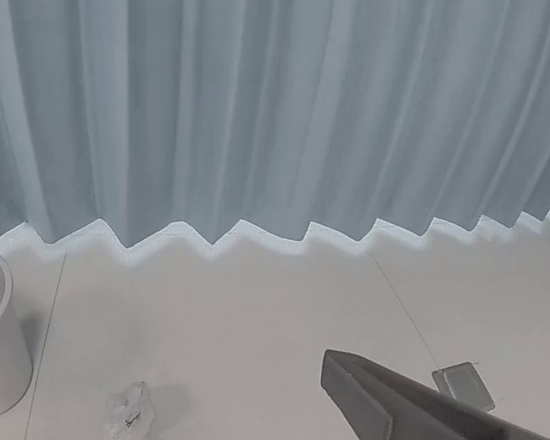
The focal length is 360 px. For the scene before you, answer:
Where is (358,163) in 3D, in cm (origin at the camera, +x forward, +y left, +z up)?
(87.1, -19.8, 13.0)

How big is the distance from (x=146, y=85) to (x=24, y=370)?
56.4 centimetres

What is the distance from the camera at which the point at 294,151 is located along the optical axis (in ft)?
2.670

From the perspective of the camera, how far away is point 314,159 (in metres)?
0.814

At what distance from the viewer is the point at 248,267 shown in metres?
0.864

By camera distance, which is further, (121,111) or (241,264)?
(241,264)

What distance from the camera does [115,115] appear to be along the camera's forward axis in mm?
610

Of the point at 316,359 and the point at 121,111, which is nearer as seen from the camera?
the point at 121,111

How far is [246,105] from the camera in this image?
71.2 centimetres

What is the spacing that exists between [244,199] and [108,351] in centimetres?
47.3

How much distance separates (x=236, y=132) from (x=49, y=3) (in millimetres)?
442

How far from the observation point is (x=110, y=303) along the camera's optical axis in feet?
2.288

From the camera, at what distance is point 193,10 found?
592 millimetres

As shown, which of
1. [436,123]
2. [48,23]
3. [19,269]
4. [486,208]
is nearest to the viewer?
[48,23]

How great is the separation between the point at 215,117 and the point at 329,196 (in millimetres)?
360

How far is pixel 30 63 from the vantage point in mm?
510

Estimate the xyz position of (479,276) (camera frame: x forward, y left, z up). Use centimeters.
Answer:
(98.1, -56.5, -15.4)

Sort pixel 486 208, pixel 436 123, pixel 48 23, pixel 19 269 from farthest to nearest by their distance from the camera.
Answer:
pixel 486 208
pixel 436 123
pixel 19 269
pixel 48 23

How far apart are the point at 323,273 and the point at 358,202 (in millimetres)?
198

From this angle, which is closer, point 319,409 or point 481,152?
point 319,409

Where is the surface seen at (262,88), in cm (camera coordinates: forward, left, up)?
(72.5, 1.8, 26.7)

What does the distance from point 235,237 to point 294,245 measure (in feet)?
0.496

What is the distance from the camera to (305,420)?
60.3cm
